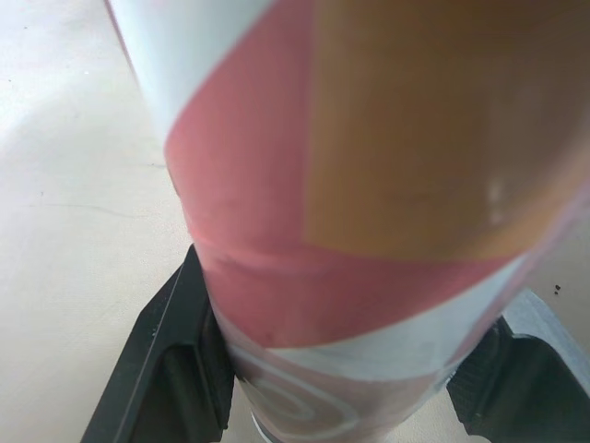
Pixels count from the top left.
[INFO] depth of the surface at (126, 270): 12cm
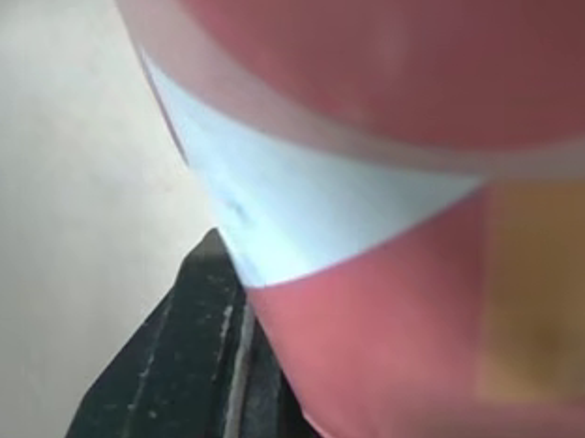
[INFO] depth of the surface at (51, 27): 22cm
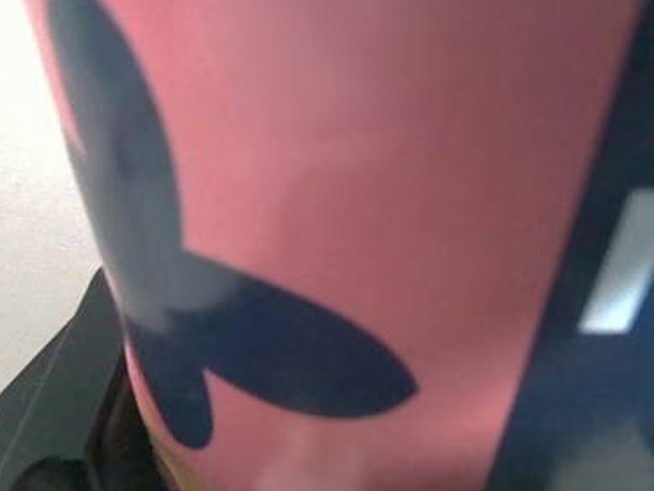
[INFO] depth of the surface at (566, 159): 4cm
